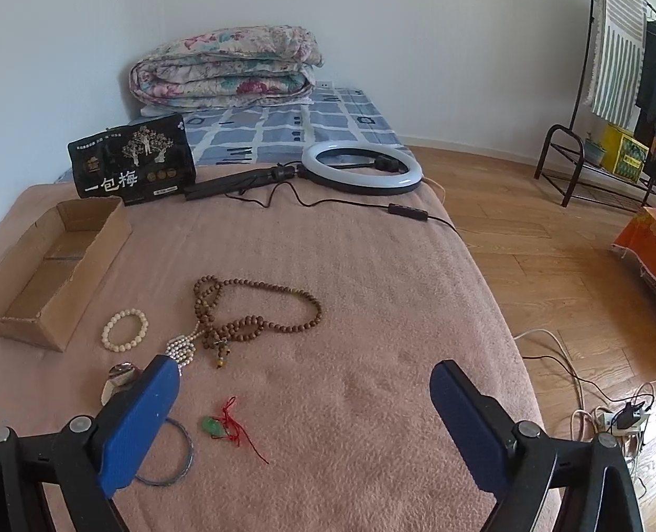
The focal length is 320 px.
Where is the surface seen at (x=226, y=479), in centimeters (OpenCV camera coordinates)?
(-8.1, 17.8, 21.5)

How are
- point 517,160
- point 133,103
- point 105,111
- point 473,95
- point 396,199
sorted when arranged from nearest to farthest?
point 396,199
point 105,111
point 133,103
point 473,95
point 517,160

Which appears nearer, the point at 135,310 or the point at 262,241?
the point at 135,310

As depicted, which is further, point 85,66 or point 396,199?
point 85,66

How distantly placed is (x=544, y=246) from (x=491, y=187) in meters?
0.469

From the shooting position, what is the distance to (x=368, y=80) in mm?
1491

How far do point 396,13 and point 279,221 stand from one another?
4.910 feet

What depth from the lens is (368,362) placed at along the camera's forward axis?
12.47 inches

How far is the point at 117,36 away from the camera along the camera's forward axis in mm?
806

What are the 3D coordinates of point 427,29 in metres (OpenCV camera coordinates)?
(0.550, -1.232, 1.298)

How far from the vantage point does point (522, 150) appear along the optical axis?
5.675ft

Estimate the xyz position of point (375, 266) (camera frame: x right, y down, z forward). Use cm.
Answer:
(6.2, 0.1, 42.3)

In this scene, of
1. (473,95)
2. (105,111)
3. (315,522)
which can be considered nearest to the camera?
(315,522)

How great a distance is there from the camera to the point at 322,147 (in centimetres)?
69.1

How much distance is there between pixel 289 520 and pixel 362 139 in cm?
88.0

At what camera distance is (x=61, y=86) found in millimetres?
600

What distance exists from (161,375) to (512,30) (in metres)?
2.119

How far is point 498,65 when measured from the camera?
4.576 feet

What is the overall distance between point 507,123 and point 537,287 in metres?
1.251

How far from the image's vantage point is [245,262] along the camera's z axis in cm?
41.6

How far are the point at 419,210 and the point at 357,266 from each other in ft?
0.602

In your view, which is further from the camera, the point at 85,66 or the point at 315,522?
the point at 85,66

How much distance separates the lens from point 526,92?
58.19 inches
